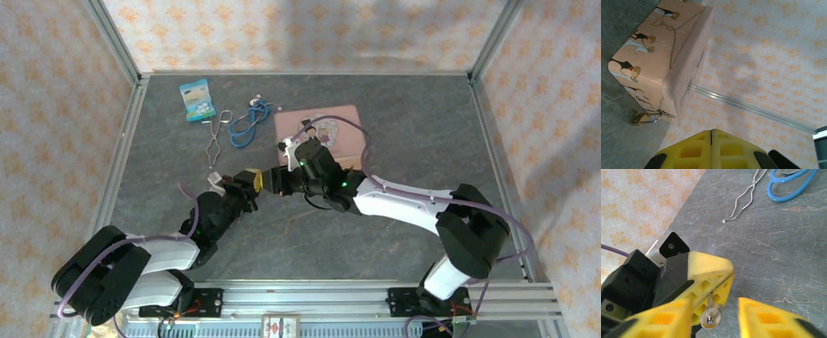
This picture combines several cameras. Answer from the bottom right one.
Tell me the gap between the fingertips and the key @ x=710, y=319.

3.2 centimeters

